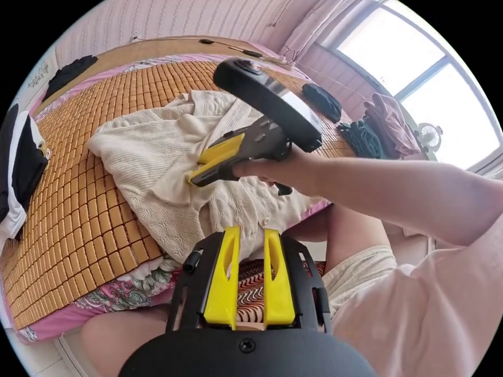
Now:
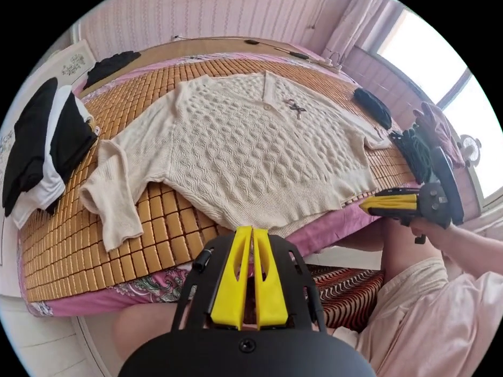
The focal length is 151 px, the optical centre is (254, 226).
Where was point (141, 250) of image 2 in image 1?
[91, 265]
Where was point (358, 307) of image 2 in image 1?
hidden
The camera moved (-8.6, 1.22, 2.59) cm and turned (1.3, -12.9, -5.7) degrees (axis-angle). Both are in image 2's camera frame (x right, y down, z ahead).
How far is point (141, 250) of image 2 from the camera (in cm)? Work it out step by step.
In image 1: (91, 265)
Lens distortion: too large to triangulate
Depth ≈ 21.8 cm
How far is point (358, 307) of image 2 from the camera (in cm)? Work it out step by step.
In image 1: hidden, so can't triangulate
Depth ≈ 25.2 cm
